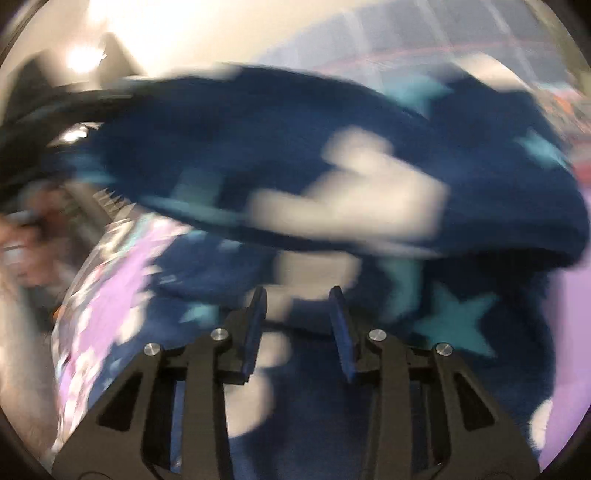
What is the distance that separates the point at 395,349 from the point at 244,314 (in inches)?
2.56

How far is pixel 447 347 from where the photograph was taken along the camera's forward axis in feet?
0.210

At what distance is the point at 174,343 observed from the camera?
0.556ft

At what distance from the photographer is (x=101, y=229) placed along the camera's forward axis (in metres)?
2.881

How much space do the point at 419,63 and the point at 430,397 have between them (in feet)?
2.762

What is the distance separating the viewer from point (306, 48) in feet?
2.218

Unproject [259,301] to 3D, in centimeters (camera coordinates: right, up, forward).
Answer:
(-1.8, -3.2, 10.7)

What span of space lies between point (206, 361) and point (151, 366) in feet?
0.071

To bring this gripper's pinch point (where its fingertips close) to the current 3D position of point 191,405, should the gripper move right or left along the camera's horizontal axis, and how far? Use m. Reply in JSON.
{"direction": "left", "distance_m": 0.030}

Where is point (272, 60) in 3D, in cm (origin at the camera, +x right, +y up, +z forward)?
(-9.9, 75.2, 76.9)

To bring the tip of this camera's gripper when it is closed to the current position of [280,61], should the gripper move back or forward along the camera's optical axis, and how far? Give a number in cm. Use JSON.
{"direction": "forward", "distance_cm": 62.1}

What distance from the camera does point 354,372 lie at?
2.56 inches

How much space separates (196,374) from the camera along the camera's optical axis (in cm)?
5.8

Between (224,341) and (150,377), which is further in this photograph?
(224,341)

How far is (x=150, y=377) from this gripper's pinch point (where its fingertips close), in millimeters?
91

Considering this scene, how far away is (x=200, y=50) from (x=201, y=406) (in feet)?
5.198

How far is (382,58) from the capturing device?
547mm

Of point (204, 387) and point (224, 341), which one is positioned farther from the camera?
point (224, 341)

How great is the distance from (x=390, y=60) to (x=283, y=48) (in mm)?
468

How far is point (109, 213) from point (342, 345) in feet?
14.065

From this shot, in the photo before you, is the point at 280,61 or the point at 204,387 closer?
the point at 204,387

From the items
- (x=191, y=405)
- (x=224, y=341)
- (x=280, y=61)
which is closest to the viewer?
(x=191, y=405)

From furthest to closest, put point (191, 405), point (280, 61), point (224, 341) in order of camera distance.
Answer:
1. point (280, 61)
2. point (224, 341)
3. point (191, 405)

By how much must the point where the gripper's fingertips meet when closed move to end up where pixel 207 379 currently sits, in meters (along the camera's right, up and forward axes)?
(-0.029, -0.008, -0.073)

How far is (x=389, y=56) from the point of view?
0.534m

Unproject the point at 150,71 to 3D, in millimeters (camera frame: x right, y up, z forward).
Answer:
(-1139, 1290, 1160)

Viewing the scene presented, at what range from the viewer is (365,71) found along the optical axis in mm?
586
